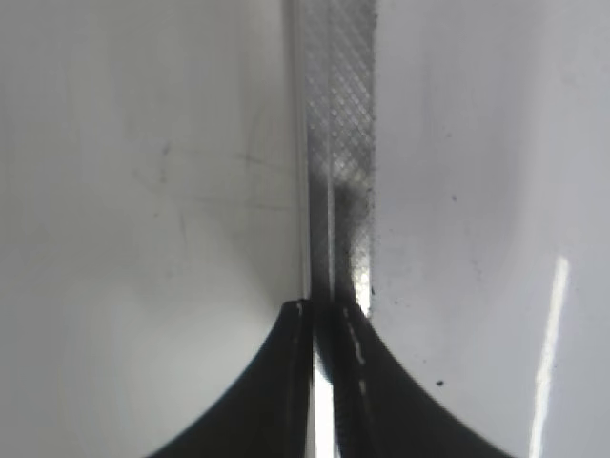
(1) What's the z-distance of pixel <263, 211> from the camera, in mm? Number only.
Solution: 108
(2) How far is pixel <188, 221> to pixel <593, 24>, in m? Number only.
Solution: 0.103
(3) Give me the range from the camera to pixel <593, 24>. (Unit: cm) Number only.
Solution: 10.7
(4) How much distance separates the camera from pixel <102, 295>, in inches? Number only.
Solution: 4.5
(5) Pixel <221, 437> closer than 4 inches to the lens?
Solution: Yes
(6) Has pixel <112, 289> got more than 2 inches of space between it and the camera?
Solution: Yes
